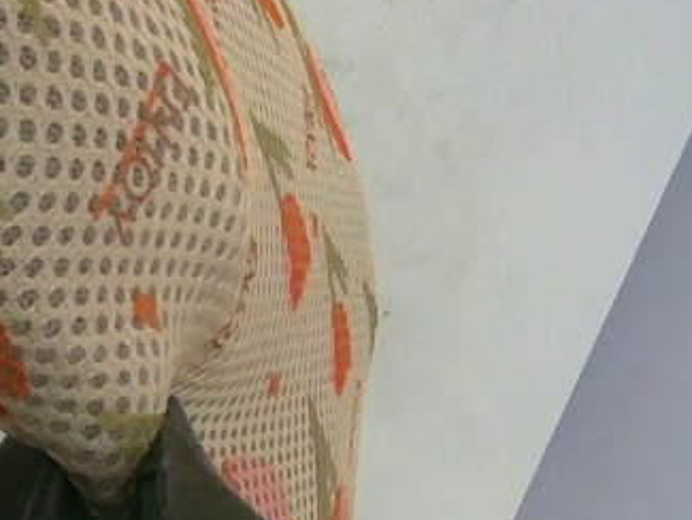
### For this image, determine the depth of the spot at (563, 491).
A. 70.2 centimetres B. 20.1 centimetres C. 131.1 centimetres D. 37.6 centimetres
A

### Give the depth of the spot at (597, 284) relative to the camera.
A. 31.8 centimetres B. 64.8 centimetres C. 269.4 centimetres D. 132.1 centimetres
B

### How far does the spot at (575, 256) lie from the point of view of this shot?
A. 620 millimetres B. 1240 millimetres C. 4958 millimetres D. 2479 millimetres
A

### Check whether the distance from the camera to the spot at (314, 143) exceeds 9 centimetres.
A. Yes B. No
A

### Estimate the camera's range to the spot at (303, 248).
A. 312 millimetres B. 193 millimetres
B

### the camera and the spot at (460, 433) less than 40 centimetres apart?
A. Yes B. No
B

